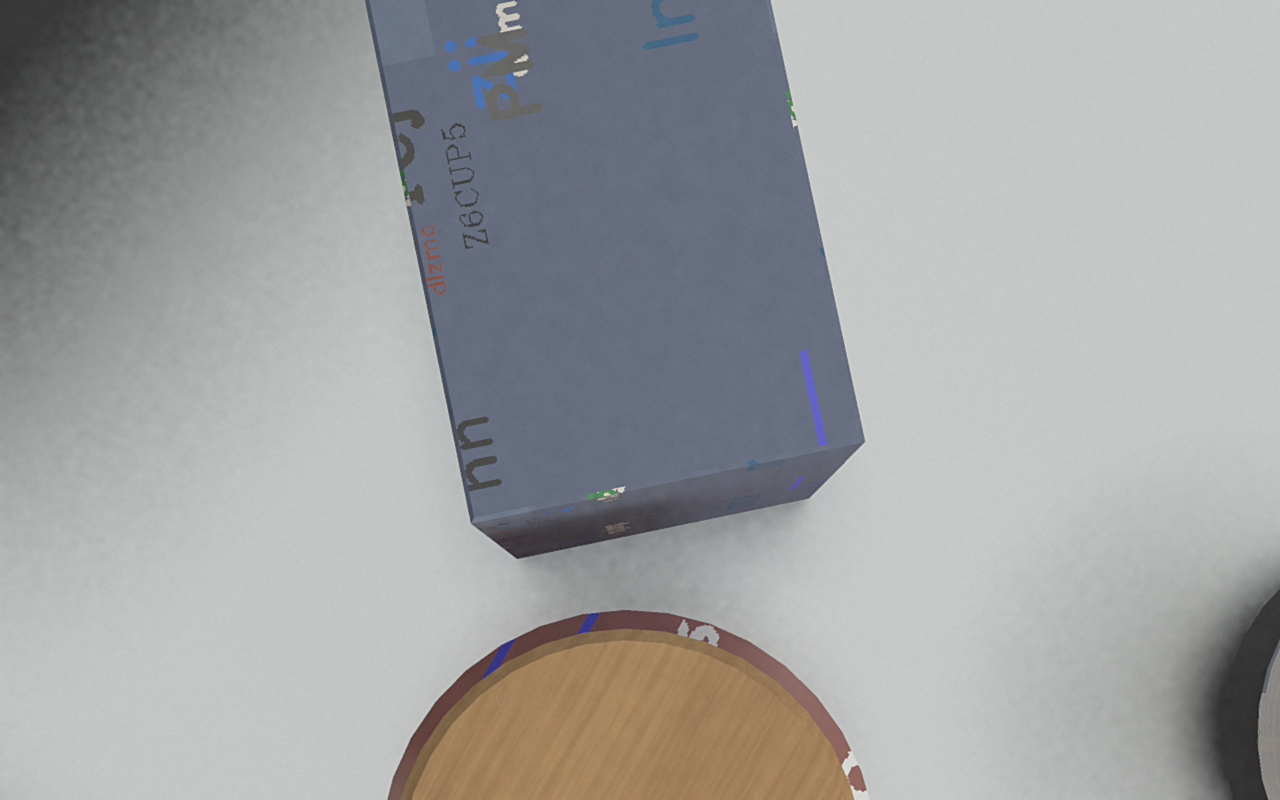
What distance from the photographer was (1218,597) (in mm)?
662

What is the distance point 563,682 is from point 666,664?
0.058ft

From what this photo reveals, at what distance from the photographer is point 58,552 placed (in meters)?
0.66

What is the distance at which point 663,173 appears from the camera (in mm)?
494

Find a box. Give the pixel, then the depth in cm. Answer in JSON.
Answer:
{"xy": [616, 261], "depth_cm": 49.2}

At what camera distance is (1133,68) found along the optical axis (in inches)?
26.46

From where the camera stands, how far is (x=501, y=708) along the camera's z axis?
51.2 cm

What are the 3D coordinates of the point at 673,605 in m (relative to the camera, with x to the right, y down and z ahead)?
(0.007, 0.045, 0.662)

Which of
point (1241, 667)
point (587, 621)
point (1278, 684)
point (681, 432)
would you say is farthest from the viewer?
point (1241, 667)

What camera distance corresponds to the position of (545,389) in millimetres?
491

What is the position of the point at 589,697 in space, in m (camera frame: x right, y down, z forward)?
(-0.009, 0.050, 0.513)

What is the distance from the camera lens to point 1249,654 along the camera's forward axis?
0.65 m

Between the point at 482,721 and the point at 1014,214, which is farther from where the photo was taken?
the point at 1014,214

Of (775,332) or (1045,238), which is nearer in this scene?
(775,332)

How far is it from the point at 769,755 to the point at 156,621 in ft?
0.65

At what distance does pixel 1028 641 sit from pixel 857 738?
0.04 meters

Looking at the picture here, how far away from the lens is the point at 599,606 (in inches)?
26.07

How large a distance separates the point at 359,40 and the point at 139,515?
116 millimetres
